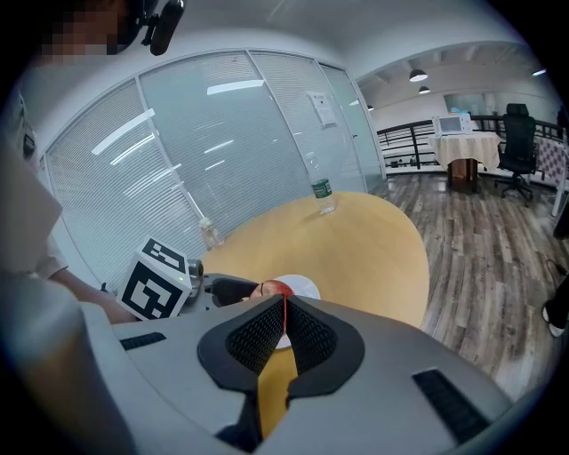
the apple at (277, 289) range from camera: 18.9 cm.
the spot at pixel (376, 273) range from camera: 20.8 cm.
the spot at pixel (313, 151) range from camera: 132.9 cm.
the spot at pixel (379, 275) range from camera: 20.1 cm.
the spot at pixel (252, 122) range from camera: 94.8 cm.
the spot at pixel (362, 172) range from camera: 189.0 cm.
